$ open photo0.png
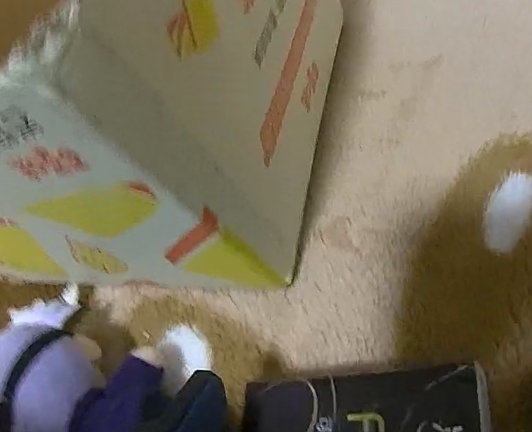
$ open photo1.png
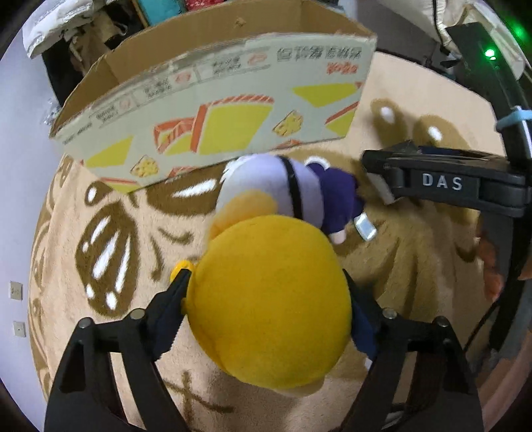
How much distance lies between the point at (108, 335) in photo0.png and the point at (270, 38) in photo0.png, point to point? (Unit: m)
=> 0.132
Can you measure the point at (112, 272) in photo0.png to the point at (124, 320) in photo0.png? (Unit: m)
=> 0.028
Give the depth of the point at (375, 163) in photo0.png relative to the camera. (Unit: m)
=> 0.160
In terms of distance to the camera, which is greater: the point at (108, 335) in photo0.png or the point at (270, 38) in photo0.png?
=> point at (108, 335) in photo0.png
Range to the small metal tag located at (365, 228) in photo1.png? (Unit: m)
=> 0.151
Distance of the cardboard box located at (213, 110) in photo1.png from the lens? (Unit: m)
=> 0.119
